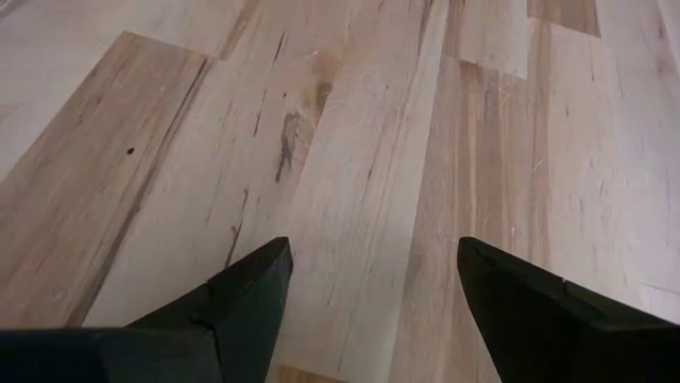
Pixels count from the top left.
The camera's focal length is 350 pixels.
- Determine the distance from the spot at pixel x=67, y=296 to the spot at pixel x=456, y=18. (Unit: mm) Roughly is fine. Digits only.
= 194
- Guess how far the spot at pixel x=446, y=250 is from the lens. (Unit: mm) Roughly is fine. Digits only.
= 121
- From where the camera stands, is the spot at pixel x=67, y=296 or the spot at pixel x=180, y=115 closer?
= spot at pixel x=67, y=296
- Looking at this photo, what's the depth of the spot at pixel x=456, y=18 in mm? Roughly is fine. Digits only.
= 174
